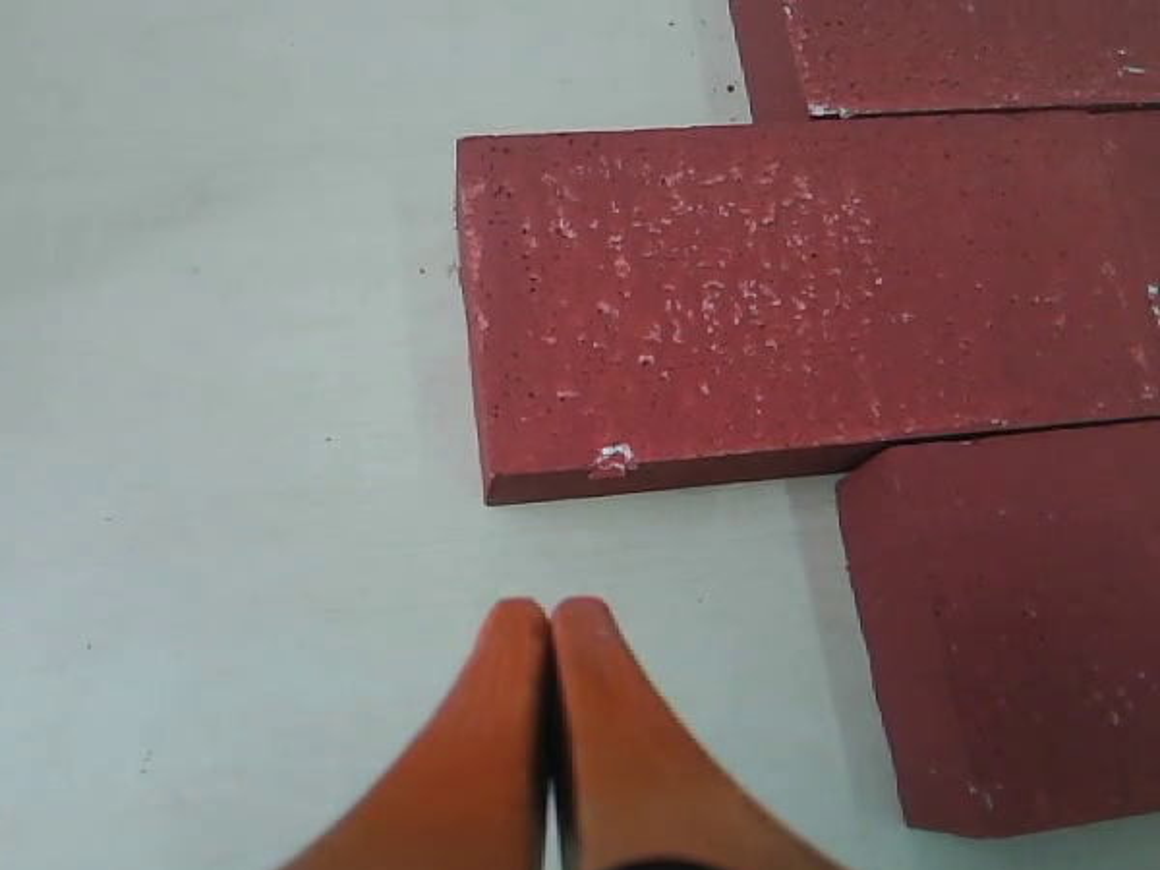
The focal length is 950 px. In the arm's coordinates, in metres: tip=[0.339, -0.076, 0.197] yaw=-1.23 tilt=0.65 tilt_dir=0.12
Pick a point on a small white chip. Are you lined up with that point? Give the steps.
Small white chip: pixel (613, 459)
Spot straight below the gripper: (442, 682)
Gap right in the picture ≈ 0.048 m
Gap up in the picture ≈ 0.067 m
Picture right, in the arm's axes = (cos(yaw), sin(yaw)) = (cos(-1.23), sin(-1.23)) = (0.334, -0.942)
Picture up, in the arm's axes = (-sin(yaw), cos(yaw)) = (0.942, 0.334)
Move = gap right × picture right + gap up × picture up = 0.048 × (0.334, -0.942) + 0.067 × (0.942, 0.334) = (0.079, -0.023) m
Target = tip + move = (0.339, -0.076) + (0.079, -0.023) = (0.418, -0.099) m
Distance to move = √(0.079² + (-0.023)²) = 0.082 m
Lined up (within 0.02 m)? 0.082 ≥ 0.02, so no
